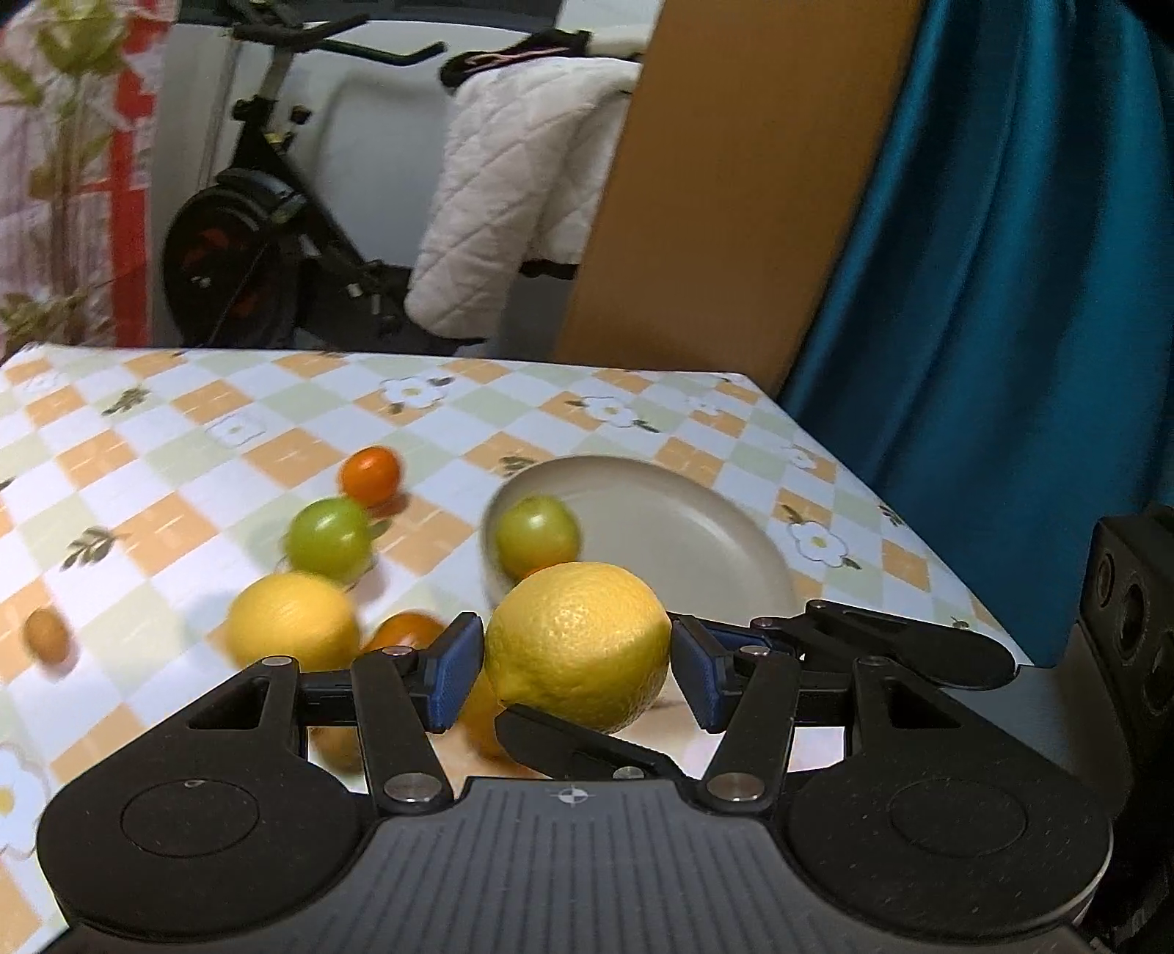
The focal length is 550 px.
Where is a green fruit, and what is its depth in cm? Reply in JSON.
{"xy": [328, 541], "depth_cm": 24.7}
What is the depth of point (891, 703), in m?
0.080
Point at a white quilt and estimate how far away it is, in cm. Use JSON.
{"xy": [532, 130], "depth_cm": 67.3}
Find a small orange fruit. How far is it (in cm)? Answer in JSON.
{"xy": [368, 475], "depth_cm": 30.8}
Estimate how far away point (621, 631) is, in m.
0.141
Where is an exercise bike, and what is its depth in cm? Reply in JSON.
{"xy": [258, 263], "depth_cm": 99.3}
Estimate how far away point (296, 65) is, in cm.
94.9
